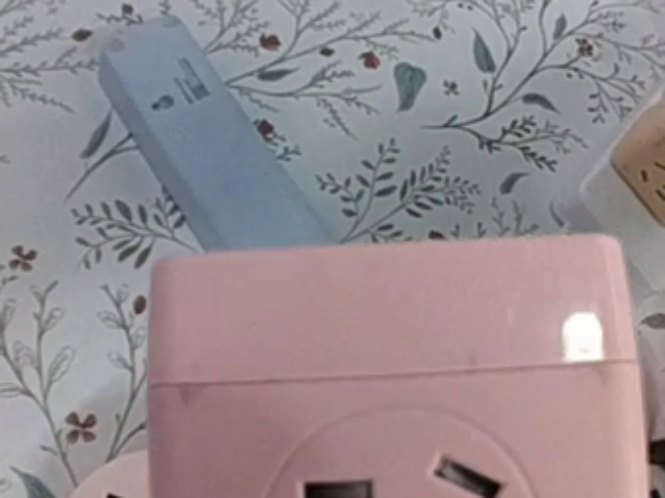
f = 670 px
How far does the camera sit from the pink cube socket at 399,491?

68 millimetres

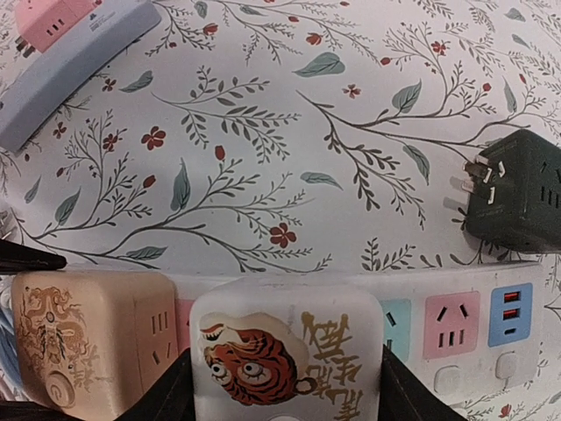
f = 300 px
How far does the camera sit from pixel 237,60?

186 millimetres

